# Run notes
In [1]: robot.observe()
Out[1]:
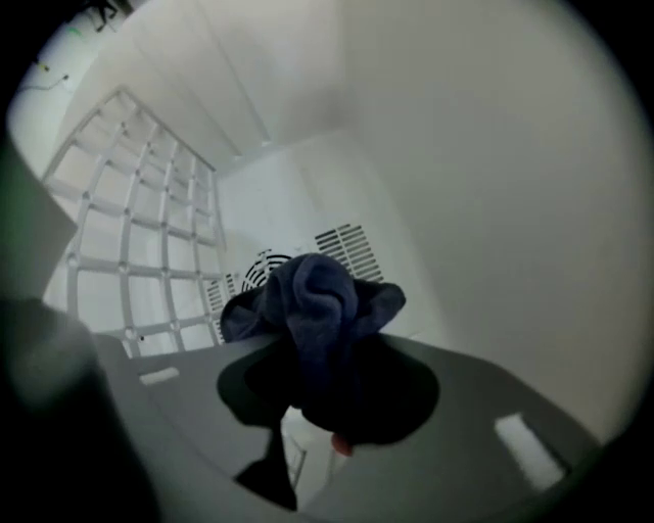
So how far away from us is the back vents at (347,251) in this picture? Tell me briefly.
12.9 cm from the camera.
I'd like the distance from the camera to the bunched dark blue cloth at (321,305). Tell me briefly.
Estimated at 7.7 cm.
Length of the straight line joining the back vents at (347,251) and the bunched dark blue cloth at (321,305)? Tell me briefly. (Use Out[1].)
Just about 6.3 cm.
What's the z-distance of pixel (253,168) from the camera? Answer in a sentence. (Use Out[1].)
I'd estimate 15.8 cm.
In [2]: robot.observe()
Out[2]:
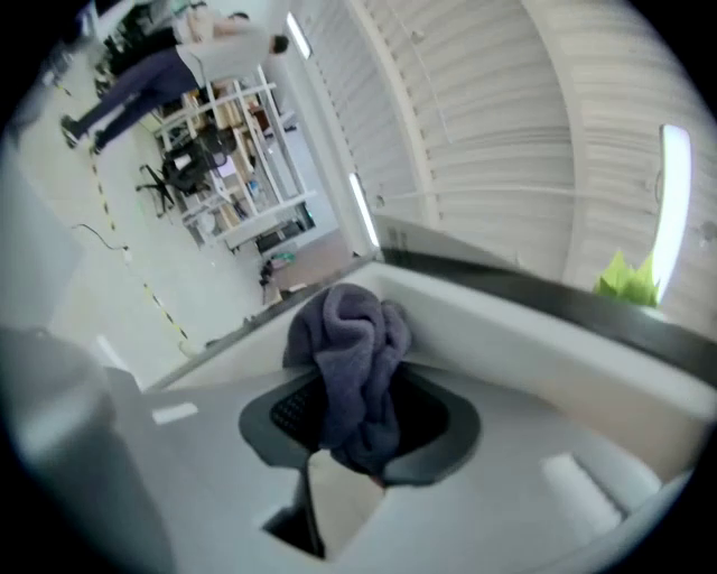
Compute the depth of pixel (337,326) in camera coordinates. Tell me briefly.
Close to 8.8 cm.
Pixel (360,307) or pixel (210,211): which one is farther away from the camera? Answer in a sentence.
That's pixel (210,211).
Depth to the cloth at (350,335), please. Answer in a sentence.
Its depth is about 8.6 cm.
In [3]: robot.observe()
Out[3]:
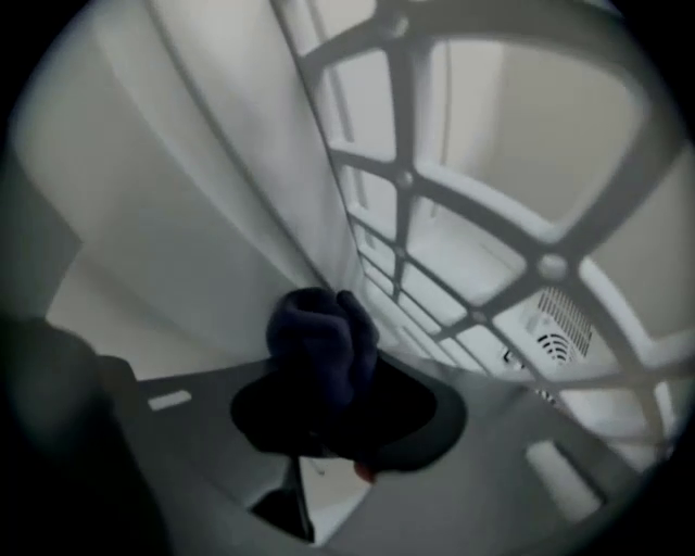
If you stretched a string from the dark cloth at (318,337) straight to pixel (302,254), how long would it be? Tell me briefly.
Just about 4.5 cm.
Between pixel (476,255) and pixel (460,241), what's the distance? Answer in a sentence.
That's roughly 2.0 cm.
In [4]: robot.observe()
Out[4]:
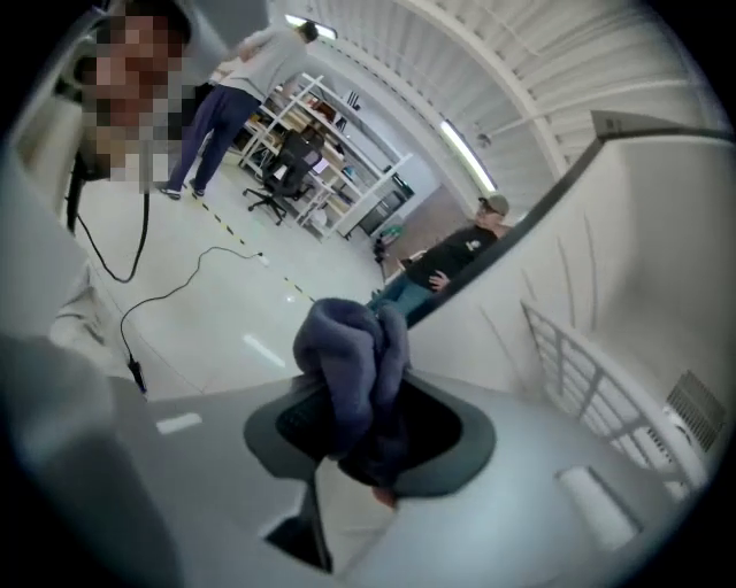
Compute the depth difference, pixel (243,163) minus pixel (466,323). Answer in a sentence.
The gap is 198.7 cm.
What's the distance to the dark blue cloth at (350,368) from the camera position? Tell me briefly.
8.4 cm or so.
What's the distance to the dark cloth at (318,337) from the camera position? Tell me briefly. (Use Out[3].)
8.4 cm from the camera.
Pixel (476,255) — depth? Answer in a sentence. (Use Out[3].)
Pixel (476,255) sits about 13.0 cm away.
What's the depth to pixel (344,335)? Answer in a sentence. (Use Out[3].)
I'd estimate 8.3 cm.
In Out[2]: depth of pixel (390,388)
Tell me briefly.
Estimated at 8.4 cm.
